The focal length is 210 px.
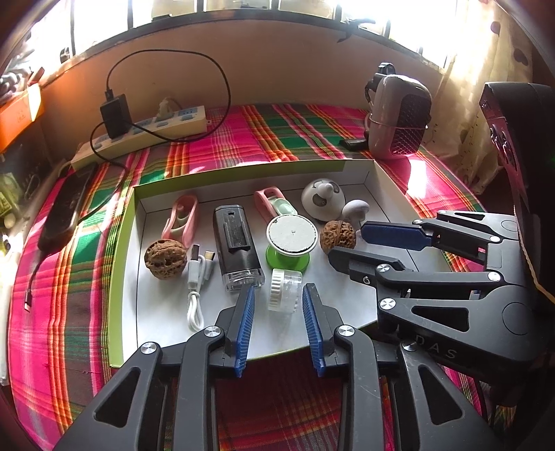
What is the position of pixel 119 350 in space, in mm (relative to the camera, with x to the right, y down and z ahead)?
(-90, 66, 84)

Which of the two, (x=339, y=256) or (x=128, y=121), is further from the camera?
(x=128, y=121)

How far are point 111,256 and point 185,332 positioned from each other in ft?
0.337

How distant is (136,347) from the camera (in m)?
0.106

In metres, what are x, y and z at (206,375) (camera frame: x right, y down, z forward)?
(-0.023, 0.045, 0.055)

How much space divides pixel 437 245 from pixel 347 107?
448 millimetres

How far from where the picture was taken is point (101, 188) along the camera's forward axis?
209mm

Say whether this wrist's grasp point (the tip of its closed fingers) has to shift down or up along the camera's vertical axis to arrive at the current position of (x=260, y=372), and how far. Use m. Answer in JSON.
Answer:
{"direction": "down", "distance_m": 0.050}

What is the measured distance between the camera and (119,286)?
0.110 meters

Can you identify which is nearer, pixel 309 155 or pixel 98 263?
pixel 98 263

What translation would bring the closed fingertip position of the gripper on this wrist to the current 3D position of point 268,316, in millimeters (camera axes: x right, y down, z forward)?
(-6, 19, 5)

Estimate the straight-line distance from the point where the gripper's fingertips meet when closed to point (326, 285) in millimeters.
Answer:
43

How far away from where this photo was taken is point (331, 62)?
33.8 cm

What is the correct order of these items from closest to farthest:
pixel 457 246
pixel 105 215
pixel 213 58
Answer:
pixel 457 246, pixel 105 215, pixel 213 58

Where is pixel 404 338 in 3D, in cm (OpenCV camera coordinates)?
(5.2, 4.1, 6.8)

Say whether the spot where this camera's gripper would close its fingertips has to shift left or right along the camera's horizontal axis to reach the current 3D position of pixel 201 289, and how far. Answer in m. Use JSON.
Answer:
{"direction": "left", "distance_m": 0.053}

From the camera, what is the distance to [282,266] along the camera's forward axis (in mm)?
153

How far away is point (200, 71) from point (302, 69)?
0.207m

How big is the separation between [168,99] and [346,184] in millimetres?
324

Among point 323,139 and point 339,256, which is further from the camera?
point 323,139

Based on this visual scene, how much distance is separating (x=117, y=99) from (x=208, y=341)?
356mm

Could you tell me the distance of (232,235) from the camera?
0.147 m

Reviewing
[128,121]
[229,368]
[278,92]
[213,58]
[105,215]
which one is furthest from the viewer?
[278,92]

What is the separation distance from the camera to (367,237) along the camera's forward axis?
16.0 centimetres

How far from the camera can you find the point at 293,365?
117 mm

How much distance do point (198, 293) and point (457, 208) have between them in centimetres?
34.7

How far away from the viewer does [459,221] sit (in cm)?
11.2
